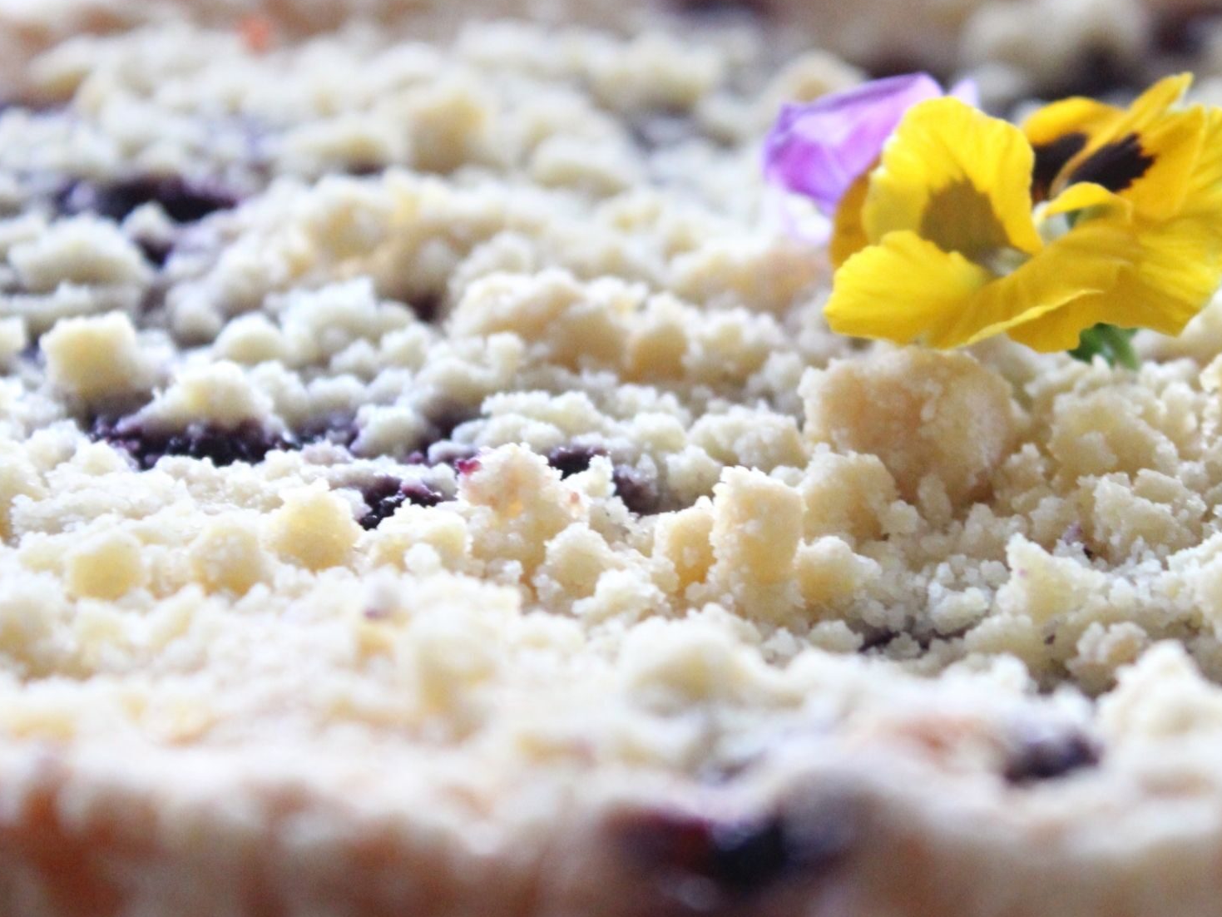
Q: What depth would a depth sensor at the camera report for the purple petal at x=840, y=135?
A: Close to 0.282m.
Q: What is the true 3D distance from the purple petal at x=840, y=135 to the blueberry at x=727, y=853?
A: Roughly 0.102m.
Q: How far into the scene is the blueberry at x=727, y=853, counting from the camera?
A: About 0.197m.
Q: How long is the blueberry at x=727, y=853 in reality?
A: 0.014m, roughly.
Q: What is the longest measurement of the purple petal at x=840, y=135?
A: 0.018m or so.
